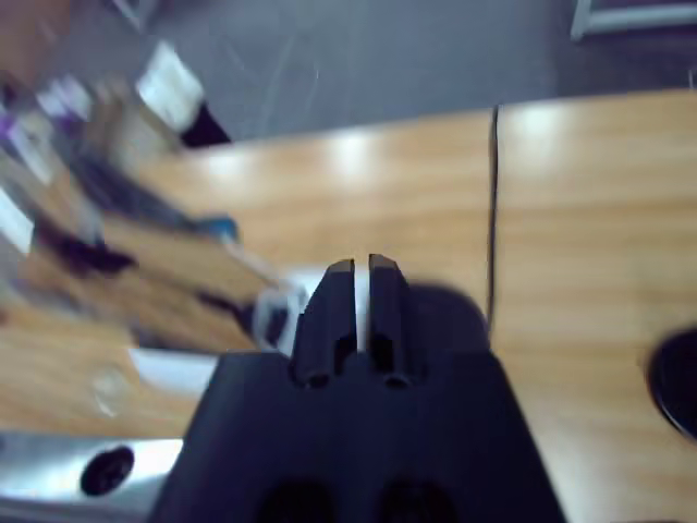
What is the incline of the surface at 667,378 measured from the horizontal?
About 5 deg
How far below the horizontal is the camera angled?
About 61 deg
